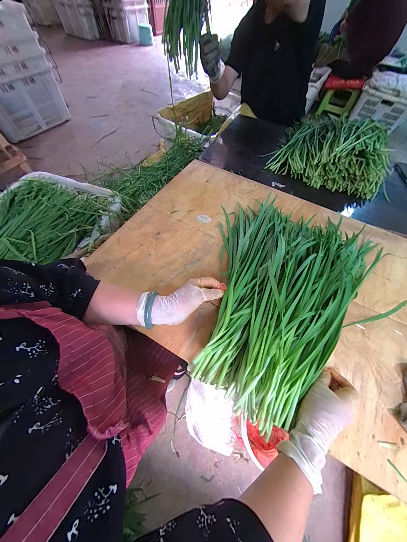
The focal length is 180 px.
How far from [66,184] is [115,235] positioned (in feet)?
1.738

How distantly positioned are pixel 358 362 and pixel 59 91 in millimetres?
2400

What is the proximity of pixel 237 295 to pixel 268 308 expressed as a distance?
0.057m

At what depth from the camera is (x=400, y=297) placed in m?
0.435

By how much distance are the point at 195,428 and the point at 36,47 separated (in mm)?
2316

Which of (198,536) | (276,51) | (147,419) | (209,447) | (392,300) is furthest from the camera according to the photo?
(276,51)

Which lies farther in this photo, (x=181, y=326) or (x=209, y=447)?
(x=209, y=447)

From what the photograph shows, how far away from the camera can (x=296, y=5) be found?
2.149 ft

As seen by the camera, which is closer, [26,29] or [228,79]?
[228,79]

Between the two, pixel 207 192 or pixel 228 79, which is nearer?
pixel 207 192

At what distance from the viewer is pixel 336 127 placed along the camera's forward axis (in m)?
0.692

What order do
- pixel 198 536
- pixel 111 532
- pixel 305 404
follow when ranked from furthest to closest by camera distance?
pixel 305 404 → pixel 198 536 → pixel 111 532

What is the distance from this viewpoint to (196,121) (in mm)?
1512

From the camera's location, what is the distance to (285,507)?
0.643 feet

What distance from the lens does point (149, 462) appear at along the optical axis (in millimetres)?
650

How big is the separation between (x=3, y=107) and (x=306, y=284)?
2.138 metres

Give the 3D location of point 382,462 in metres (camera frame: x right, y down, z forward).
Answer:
(0.296, 0.317, 0.292)

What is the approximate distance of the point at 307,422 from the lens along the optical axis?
25.5 centimetres

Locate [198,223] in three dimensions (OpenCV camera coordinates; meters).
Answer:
(-0.014, -0.141, 0.526)

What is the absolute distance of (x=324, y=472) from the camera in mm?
676

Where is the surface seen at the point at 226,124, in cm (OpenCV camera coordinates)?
(12.6, -80.5, 96.8)

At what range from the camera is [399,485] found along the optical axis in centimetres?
28.1

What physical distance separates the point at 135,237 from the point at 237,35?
1243 mm
